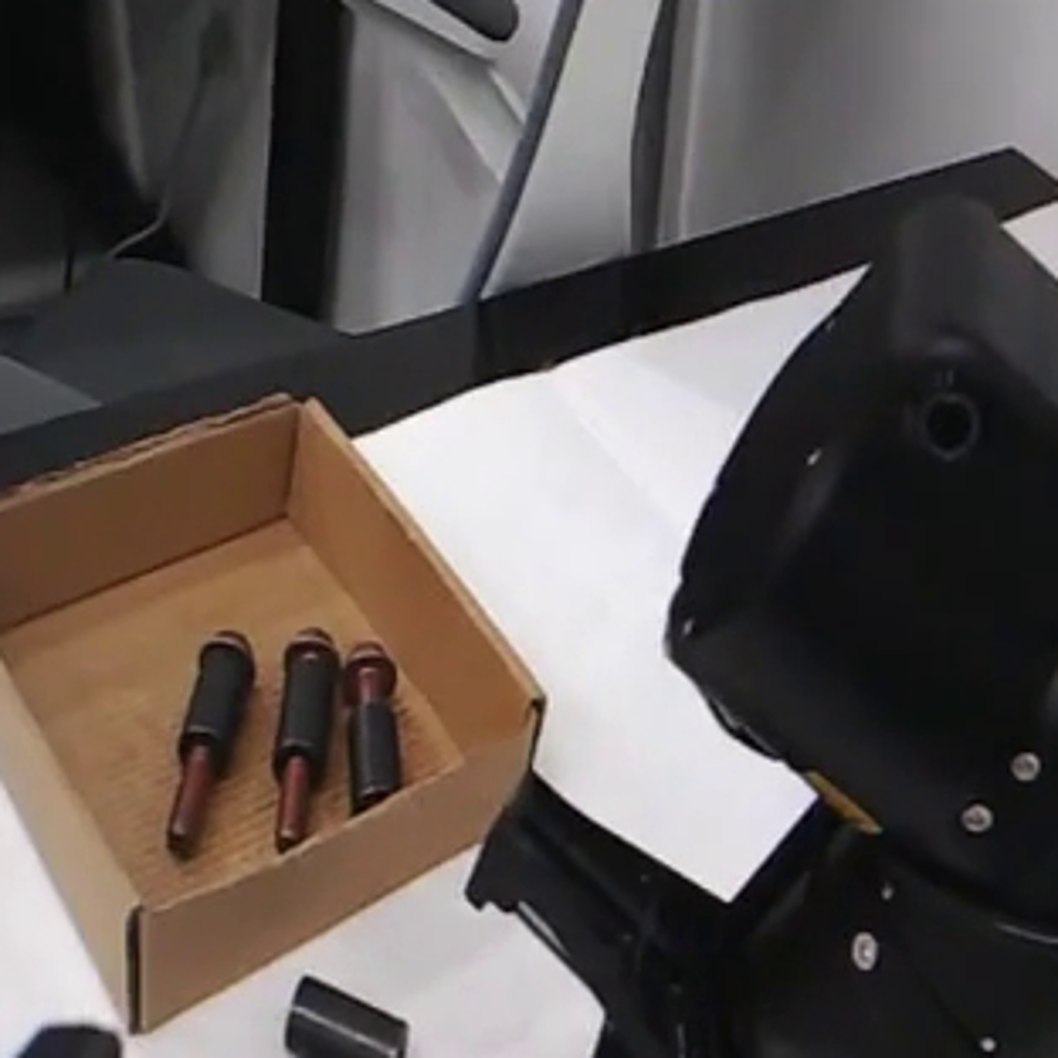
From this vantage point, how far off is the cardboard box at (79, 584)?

53.8cm

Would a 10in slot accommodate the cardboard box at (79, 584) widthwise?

yes

